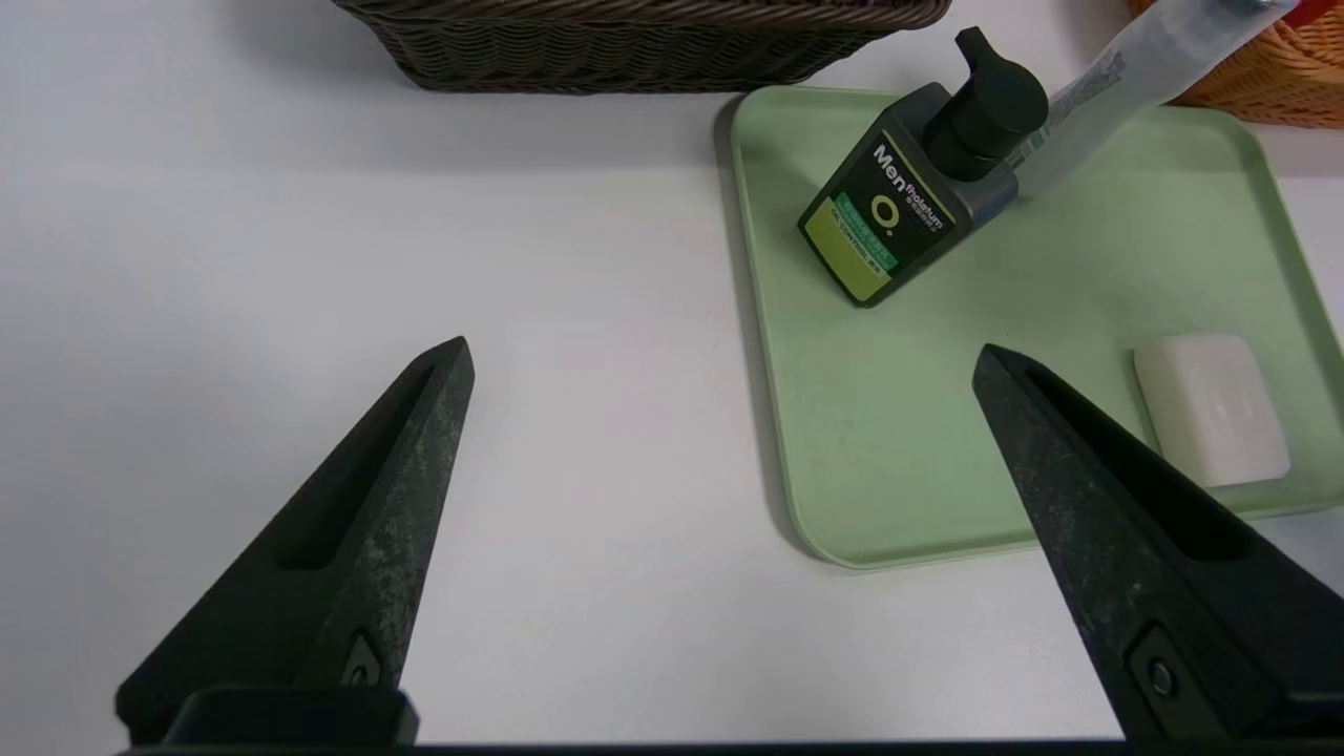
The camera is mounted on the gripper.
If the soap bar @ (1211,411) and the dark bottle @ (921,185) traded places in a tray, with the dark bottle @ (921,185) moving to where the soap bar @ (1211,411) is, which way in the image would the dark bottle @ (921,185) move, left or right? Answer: right
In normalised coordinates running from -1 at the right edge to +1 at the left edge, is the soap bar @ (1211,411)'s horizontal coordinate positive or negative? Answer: negative
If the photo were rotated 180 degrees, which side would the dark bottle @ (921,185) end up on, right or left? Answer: left
